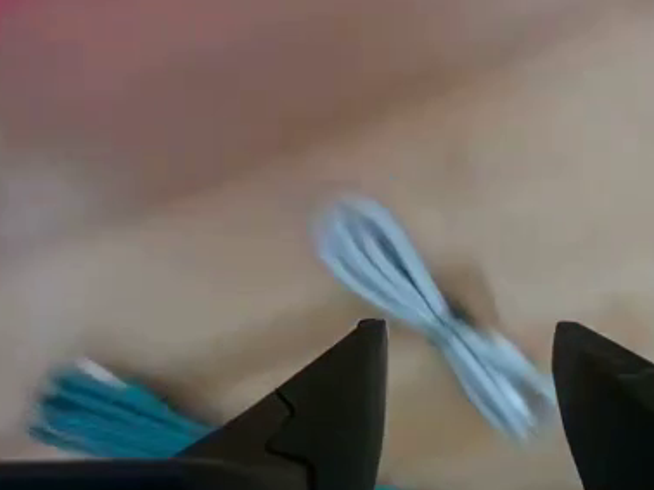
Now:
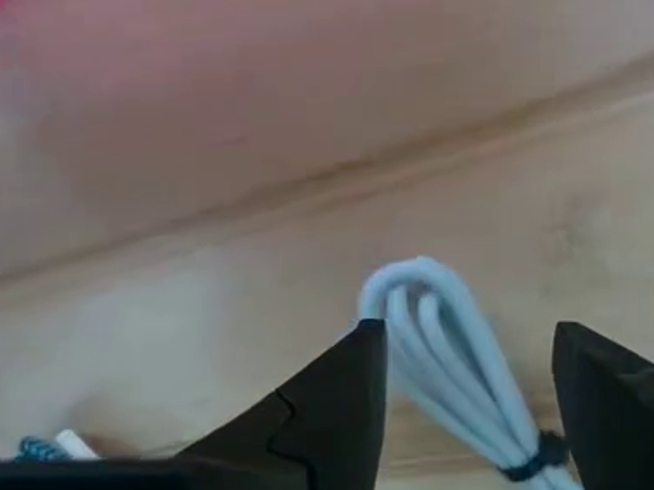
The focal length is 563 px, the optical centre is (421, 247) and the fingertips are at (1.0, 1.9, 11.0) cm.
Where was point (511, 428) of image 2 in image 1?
[426, 302]
